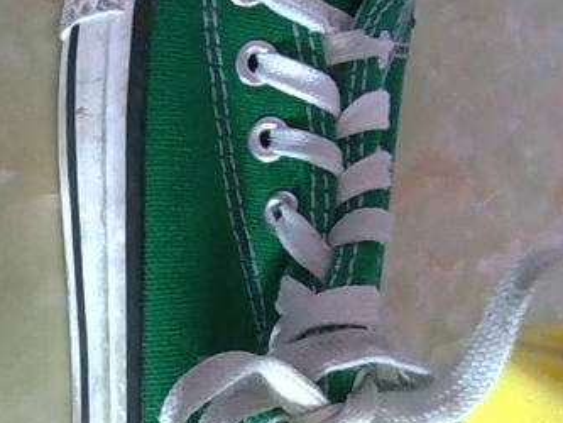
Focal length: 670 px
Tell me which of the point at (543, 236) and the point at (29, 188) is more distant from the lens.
the point at (543, 236)

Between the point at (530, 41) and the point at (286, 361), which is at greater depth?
the point at (530, 41)

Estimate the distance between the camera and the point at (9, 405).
around 13.5 cm

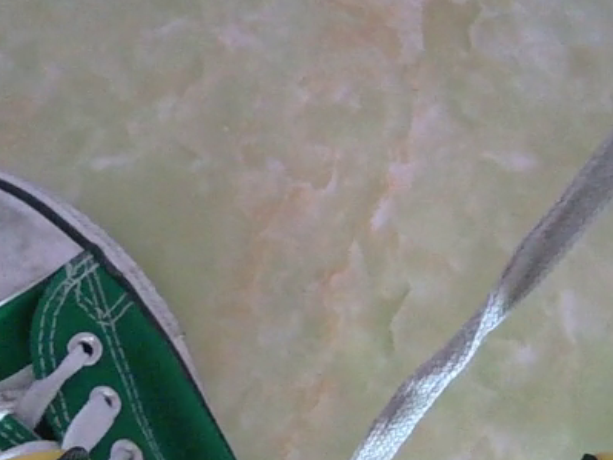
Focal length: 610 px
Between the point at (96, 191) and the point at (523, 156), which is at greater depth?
the point at (523, 156)

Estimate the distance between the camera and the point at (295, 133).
around 25.5 cm

